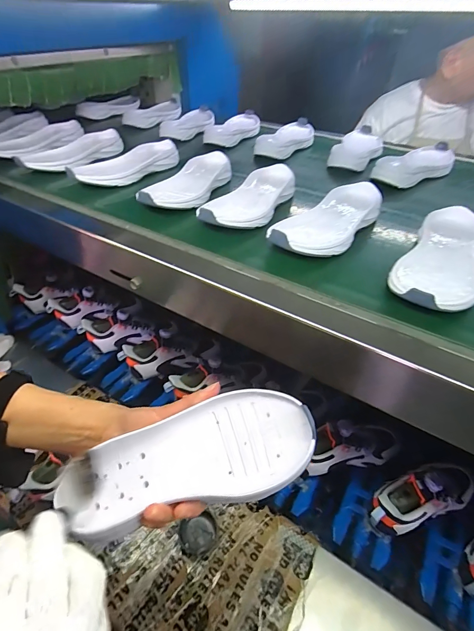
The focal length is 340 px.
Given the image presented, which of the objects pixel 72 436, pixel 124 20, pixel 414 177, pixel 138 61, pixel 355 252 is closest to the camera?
pixel 72 436

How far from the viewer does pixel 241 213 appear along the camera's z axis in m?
0.501

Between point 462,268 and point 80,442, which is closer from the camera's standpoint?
point 80,442

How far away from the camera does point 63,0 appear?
0.676 m

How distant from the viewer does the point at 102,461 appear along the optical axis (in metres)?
0.308

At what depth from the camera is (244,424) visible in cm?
30.5

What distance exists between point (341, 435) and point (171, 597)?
13.77 inches

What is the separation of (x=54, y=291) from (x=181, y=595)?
75.8 centimetres

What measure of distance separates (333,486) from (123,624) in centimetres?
56.6

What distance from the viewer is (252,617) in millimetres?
460

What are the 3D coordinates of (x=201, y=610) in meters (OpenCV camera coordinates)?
(-0.048, 0.401, 0.462)

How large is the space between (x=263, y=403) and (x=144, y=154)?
56.6cm

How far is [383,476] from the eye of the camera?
628 millimetres

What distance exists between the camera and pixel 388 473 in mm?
630

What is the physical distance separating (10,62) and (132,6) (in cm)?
32.1

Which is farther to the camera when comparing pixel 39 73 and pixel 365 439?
pixel 39 73

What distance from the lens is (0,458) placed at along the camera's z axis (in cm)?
35.7

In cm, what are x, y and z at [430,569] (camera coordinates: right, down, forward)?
(30.7, 40.3, 53.9)

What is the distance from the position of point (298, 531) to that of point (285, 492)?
0.078 meters

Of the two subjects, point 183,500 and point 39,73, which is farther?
point 39,73

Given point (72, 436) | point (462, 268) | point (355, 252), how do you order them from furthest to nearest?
1. point (355, 252)
2. point (462, 268)
3. point (72, 436)

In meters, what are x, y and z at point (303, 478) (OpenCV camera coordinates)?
(0.123, 0.299, 0.625)

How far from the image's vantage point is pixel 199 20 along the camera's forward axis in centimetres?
89.0
